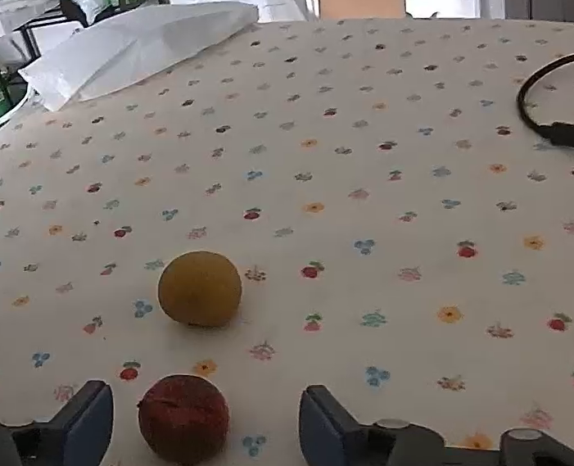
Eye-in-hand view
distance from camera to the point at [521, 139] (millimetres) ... 270
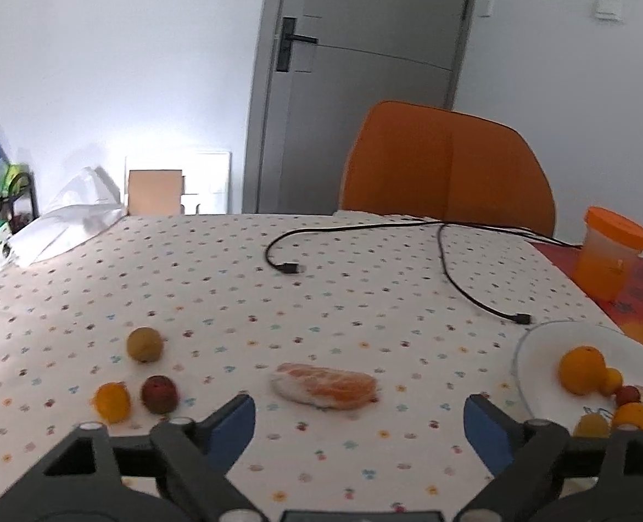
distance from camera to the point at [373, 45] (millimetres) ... 1564
